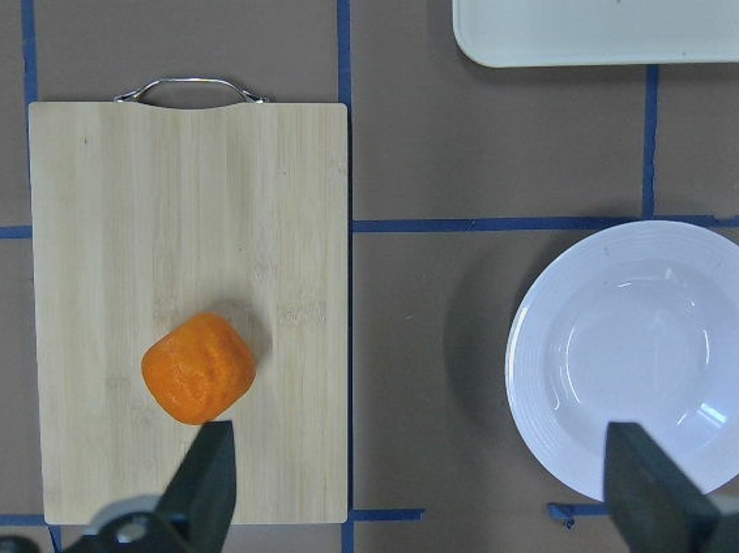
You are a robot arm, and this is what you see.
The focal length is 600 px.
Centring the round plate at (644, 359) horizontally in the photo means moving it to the left.
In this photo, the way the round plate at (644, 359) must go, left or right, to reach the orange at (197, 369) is left.
